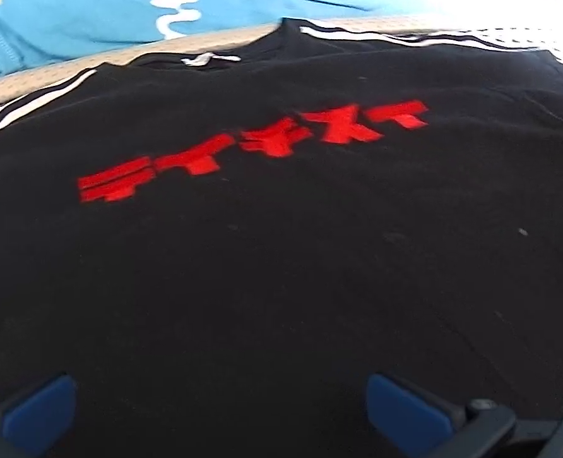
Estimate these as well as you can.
[request] Which one is more in the foreground, point (394, 208) or point (138, 127)?
1: point (138, 127)
2: point (394, 208)
[reply] 2
[request] depth from camera for point (549, 103)
1: 31 cm
2: 59 cm
[reply] 1
[request] Estimate the distance from the camera to point (20, 369).
1: 9 cm
2: 16 cm
[reply] 2
[request] For this image, determine the depth of point (224, 371).
1: 16 cm
2: 30 cm
[reply] 1
[request] Tell me the distance from the camera to point (198, 322).
1: 10 cm
2: 18 cm
3: 5 cm
[reply] 2
